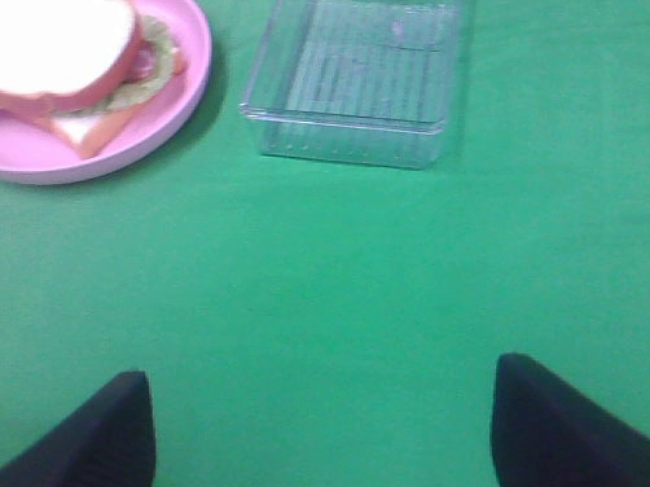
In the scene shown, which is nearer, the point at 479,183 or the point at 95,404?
the point at 95,404

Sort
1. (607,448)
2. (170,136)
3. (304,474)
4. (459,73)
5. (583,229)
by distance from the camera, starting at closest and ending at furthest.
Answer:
(607,448) < (304,474) < (583,229) < (170,136) < (459,73)

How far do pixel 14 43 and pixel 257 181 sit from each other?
0.644 ft

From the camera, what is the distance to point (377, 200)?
42.5cm

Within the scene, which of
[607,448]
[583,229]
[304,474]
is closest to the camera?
[607,448]

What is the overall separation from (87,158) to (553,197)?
313 mm

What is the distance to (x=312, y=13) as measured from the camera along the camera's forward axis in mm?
530

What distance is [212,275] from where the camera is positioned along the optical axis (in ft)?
1.305

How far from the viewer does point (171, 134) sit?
1.464 ft

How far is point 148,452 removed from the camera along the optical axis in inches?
4.50

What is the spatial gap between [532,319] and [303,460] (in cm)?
15.1

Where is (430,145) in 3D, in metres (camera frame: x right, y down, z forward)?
(0.068, -0.063, 0.420)

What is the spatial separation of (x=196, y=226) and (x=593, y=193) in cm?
25.6

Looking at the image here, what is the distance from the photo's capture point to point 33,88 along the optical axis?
42.9 centimetres

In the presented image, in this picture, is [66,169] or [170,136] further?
[170,136]

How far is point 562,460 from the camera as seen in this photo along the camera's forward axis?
3.65 inches

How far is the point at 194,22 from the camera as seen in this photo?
0.487 meters

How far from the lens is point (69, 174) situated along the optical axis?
418 mm

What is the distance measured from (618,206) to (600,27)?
172 mm

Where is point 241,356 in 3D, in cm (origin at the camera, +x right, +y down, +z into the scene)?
(-4.8, 6.4, 36.7)

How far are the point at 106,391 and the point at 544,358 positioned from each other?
0.988 feet

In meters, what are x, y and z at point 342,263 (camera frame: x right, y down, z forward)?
(0.011, 0.012, 0.399)

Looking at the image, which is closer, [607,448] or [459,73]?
[607,448]
